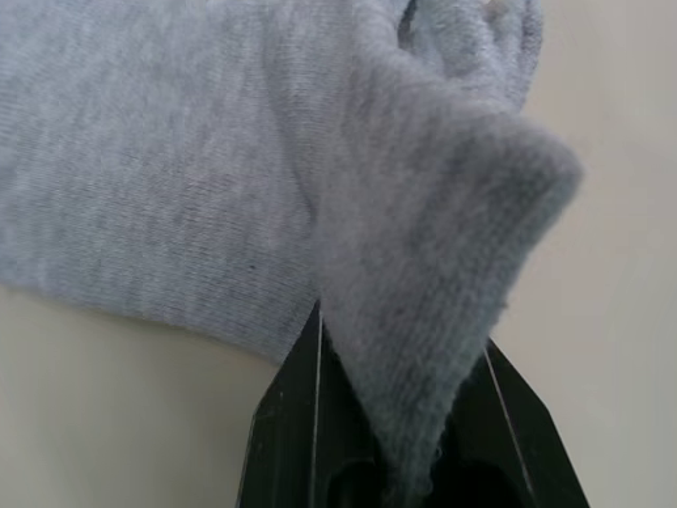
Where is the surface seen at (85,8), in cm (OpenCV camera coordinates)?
(-6.4, -6.2, 12.8)

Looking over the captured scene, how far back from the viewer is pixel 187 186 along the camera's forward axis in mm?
108

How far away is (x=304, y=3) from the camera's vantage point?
4.49 inches

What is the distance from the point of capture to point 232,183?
0.106 m

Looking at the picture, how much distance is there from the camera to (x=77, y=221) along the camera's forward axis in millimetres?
114

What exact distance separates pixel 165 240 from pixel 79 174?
0.028 meters

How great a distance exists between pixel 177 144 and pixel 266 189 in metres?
0.024

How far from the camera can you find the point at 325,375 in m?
0.063

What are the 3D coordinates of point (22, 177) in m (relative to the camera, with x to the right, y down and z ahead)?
(-0.072, -0.017, 0.118)

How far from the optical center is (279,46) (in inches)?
4.40

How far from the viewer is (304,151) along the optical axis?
0.103 m

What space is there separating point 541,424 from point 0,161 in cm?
12.5

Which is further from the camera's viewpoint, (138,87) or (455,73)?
(138,87)

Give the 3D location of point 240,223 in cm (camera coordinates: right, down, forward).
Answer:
(-1.9, -0.6, 10.3)

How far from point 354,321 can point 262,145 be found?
0.056m

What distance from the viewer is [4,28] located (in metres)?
0.125

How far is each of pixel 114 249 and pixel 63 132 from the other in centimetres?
3.2

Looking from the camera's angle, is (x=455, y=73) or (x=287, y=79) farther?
(x=287, y=79)

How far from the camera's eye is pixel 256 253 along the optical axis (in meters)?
0.101

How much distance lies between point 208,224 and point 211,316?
18mm
